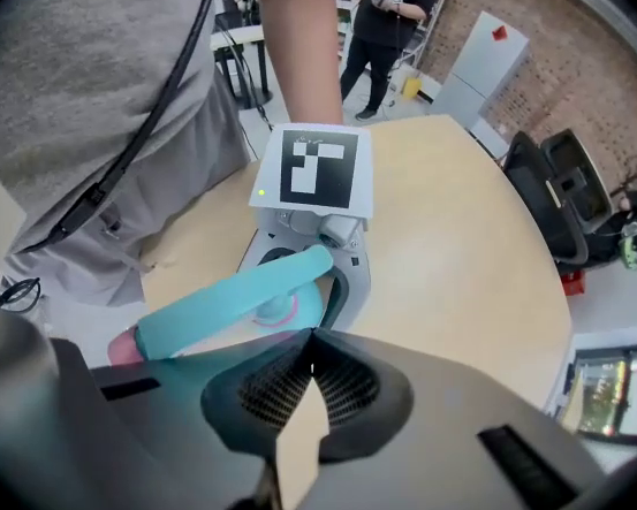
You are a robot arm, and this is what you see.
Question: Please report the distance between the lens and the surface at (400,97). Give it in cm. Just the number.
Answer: 152.8

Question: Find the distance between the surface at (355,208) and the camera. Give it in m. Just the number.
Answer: 0.122

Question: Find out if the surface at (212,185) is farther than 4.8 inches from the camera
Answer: yes

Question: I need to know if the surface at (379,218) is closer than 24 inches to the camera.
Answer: yes

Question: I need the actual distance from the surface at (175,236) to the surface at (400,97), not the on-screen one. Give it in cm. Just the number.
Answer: 258.2

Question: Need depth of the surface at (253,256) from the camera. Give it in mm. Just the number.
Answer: 166

